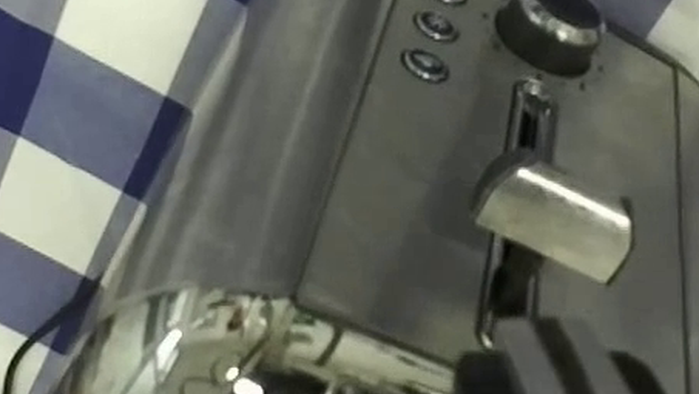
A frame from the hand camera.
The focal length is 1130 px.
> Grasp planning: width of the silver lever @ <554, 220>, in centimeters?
That'd be about 1.6 cm.
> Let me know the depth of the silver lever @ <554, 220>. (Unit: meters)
0.215 m, roughly.
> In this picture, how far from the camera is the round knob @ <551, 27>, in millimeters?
Depth: 284 mm.
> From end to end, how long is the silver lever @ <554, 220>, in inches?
That's around 1.2 in.
